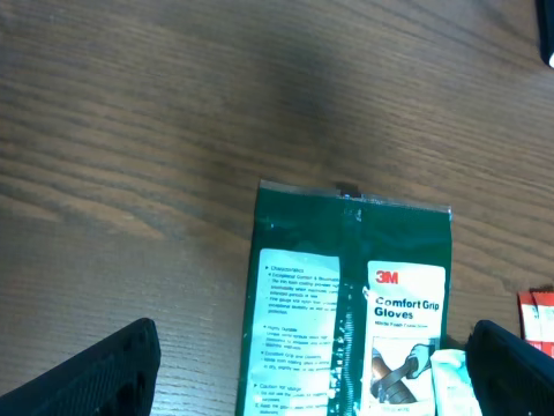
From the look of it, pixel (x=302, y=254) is 23.5 cm from the camera.
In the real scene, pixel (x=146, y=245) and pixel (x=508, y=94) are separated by 30.0 cm, point to point.
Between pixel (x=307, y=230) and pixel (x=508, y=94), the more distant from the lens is pixel (x=508, y=94).
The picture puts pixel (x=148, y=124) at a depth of 25.0 cm.
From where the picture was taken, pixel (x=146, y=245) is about 23.6 cm away.
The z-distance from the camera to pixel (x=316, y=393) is 22.1 cm.
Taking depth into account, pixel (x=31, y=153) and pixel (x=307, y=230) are 17.3 cm apart.
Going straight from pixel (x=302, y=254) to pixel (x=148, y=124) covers 13.0 cm.
